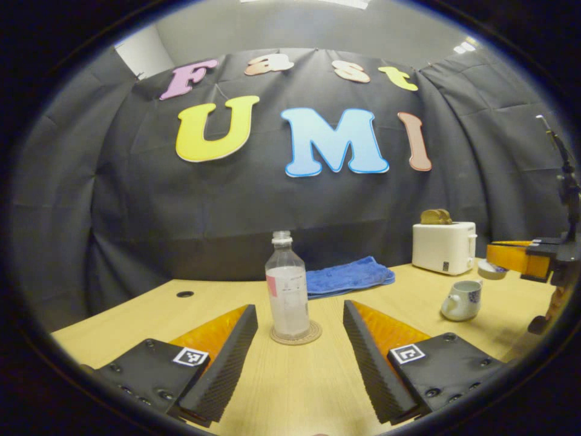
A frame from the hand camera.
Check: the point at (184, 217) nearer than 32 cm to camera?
Nope.

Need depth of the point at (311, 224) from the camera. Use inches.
20.0

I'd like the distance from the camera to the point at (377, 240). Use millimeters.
521

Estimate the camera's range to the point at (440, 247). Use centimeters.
43.0

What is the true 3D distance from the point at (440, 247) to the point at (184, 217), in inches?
29.0

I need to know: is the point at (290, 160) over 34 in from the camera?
Nope.

